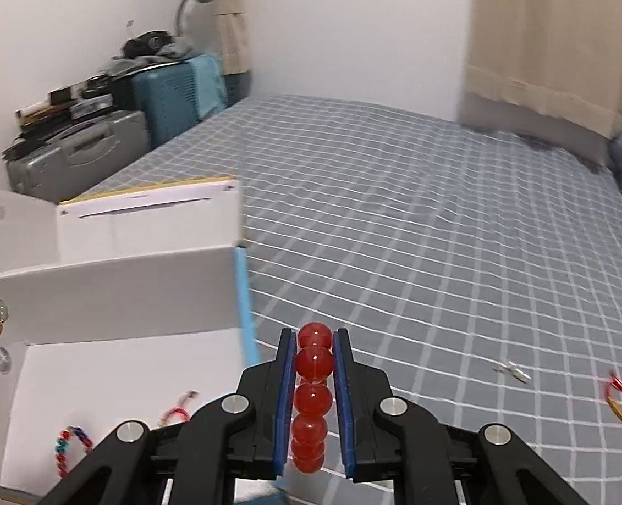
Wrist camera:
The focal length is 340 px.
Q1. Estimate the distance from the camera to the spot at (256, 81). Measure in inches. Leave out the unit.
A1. 50.0

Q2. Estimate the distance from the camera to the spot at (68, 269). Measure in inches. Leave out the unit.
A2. 11.4

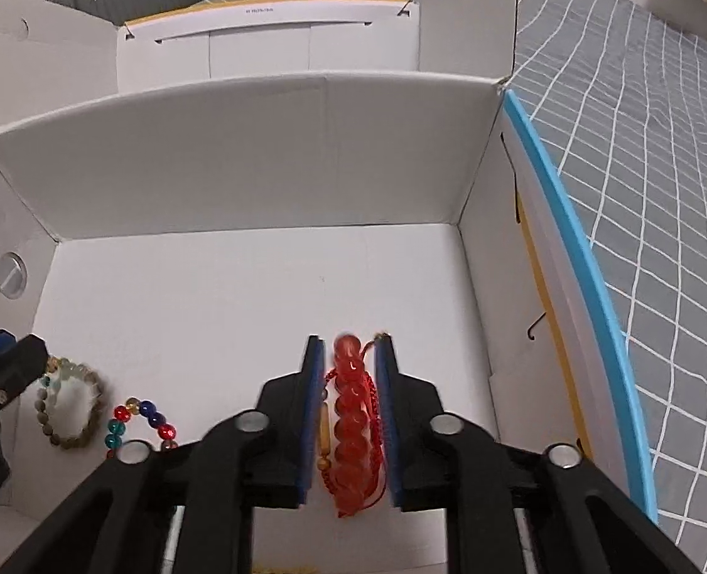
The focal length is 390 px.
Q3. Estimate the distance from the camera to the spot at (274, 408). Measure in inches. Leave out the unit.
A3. 3.4

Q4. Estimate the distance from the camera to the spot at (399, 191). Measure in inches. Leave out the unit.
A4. 9.4

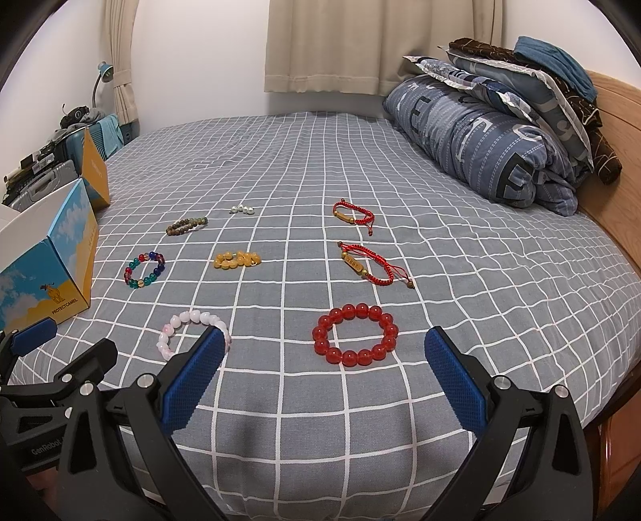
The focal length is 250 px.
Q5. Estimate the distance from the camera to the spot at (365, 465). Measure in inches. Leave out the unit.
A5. 4.8

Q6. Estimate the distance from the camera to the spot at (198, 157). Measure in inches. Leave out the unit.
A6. 28.3

